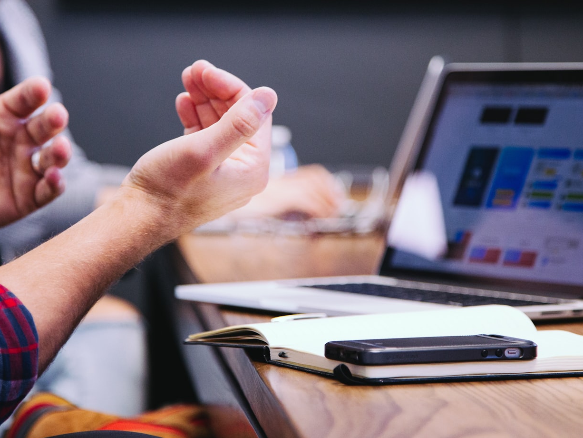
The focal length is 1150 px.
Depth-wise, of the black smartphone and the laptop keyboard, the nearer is the black smartphone.
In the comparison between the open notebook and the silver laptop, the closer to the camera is the open notebook.
